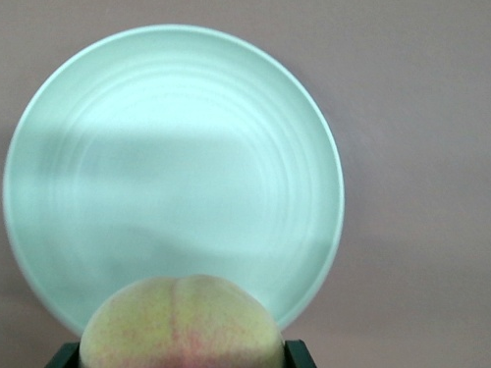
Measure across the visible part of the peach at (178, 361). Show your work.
Actual span ~ 7.1 cm
Edge pixels: (81, 361), (283, 361)
Span in pixels = 283 - 81 = 202 px
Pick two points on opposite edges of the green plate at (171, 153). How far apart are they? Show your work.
Actual span ~ 22.4 cm
Edge pixels: (3, 183), (340, 172)
Span in pixels = sqrt((340 - 3)**2 + (183 - 172)**2) = 337 px
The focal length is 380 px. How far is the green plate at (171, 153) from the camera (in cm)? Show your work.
Distance = focal length * actual span / span in pixels = 380 * 22.4 / 337 = 25.3 cm
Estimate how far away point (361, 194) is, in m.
0.265
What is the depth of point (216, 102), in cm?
25.4
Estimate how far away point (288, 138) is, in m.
0.254
